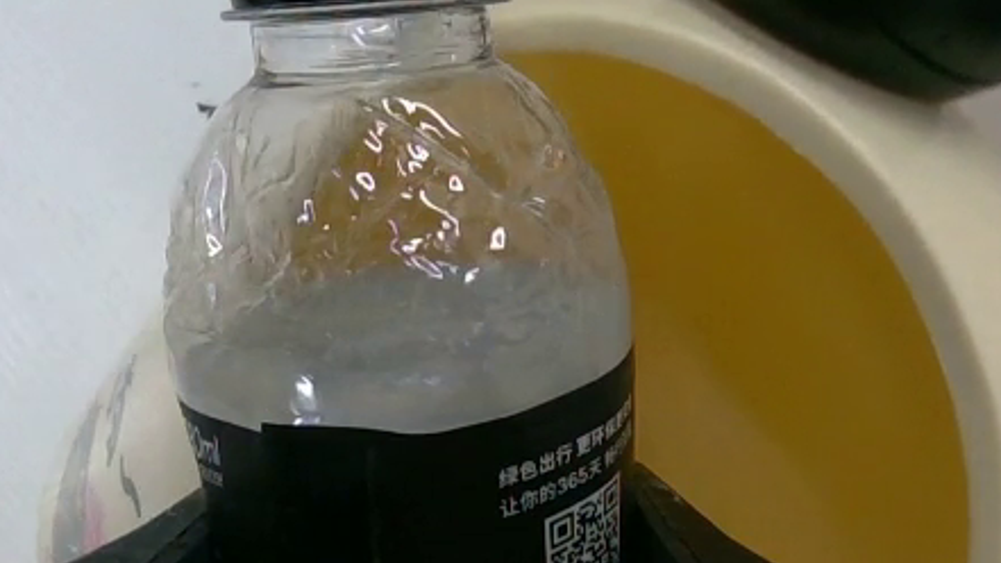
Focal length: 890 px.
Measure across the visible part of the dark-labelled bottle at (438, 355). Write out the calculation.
Real size ≈ 5.5 cm
Endpoints: (171, 355), (629, 355)
Apparent size = 629 - 171 = 458 px
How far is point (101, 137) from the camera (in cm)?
41.7
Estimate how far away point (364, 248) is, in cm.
9.7
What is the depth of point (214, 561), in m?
0.11
